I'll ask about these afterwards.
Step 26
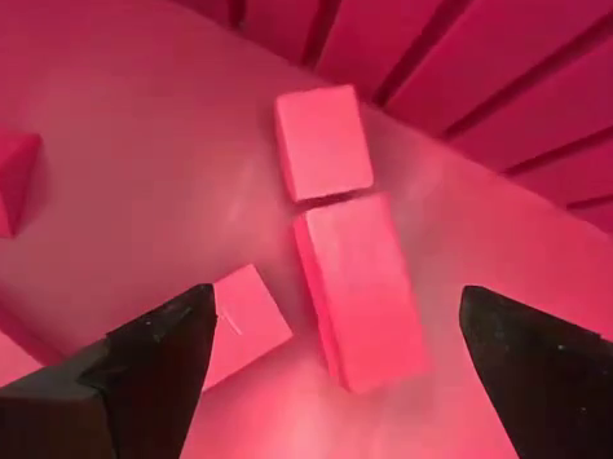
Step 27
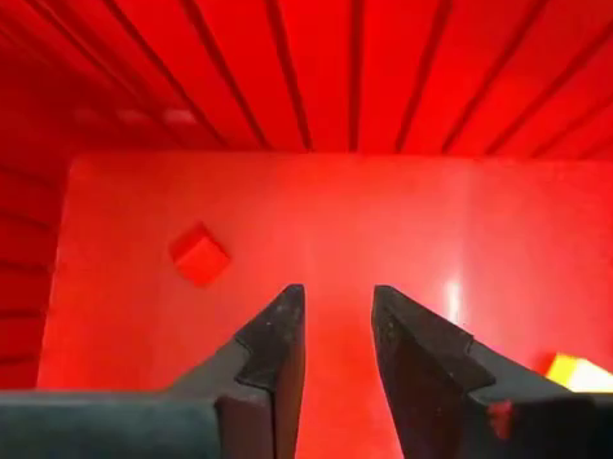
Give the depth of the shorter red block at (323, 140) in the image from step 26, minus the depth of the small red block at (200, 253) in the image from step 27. -149 mm
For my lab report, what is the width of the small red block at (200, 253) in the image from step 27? 41 mm
